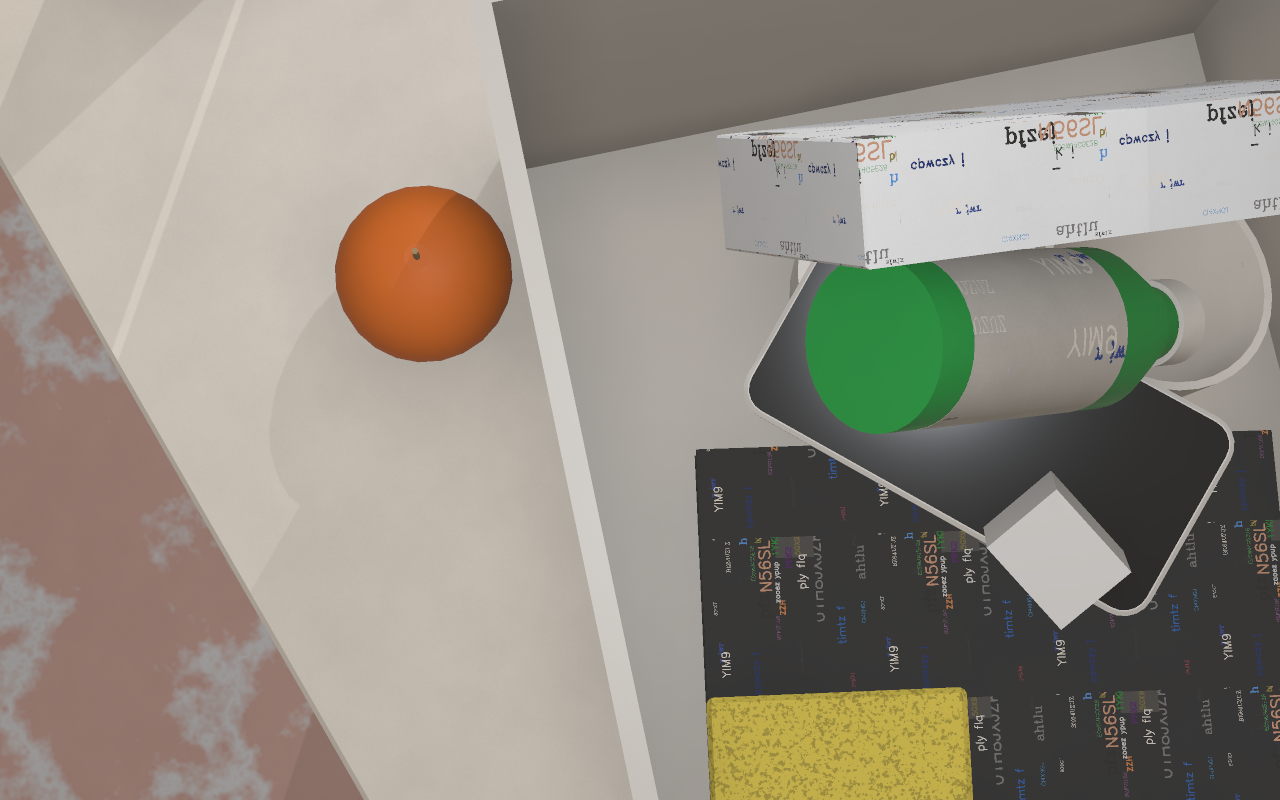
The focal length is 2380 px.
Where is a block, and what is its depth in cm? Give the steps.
Location: (1056, 550)
Endpoints: (1013, 503), (1098, 597)
Apparent span = sqrt((1098 - 1013)^2 + (597 - 503)^2) = 127 px
True span: about 4.2 cm
Distance = focal length * true span / apparent span = 2380 * 4.2 / 127 = 78.7 cm
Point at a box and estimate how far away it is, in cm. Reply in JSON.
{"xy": [1003, 175], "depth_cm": 69.0}
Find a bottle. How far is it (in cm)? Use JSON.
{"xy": [992, 337], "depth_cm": 71.4}
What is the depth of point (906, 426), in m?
0.711
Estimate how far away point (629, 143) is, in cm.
97.1
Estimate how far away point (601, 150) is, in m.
0.973
